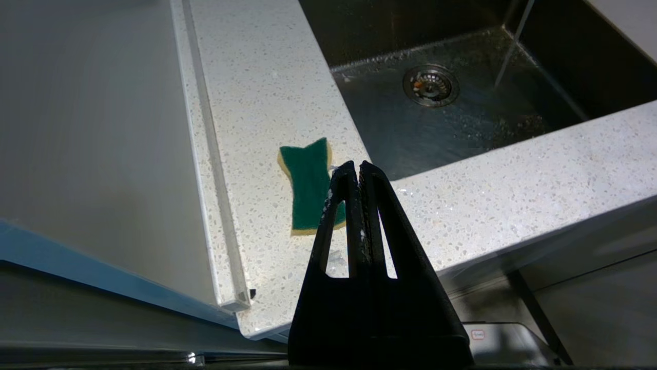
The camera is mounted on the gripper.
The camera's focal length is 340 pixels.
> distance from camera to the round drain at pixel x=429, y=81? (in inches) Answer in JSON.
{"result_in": 28.0}
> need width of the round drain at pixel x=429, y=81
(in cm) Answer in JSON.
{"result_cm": 11.6}
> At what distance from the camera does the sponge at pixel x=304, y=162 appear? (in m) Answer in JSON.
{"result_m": 0.350}
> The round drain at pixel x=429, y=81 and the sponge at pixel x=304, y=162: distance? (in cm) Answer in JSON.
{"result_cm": 47.9}
